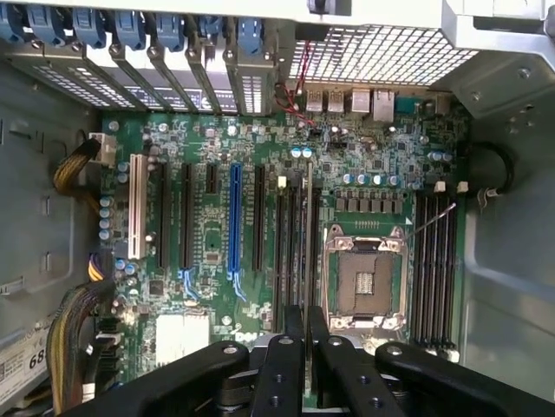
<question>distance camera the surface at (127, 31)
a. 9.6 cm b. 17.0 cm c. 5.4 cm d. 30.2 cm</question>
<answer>b. 17.0 cm</answer>
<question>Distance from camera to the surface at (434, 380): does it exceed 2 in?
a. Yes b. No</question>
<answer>a. Yes</answer>
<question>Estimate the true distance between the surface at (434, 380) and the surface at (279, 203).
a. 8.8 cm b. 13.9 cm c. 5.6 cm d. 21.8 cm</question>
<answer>d. 21.8 cm</answer>
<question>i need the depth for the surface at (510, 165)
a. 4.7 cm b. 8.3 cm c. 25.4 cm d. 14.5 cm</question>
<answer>c. 25.4 cm</answer>
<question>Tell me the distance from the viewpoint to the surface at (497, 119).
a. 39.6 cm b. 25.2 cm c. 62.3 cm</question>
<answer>b. 25.2 cm</answer>
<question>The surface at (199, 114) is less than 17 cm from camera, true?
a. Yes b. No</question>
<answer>b. No</answer>
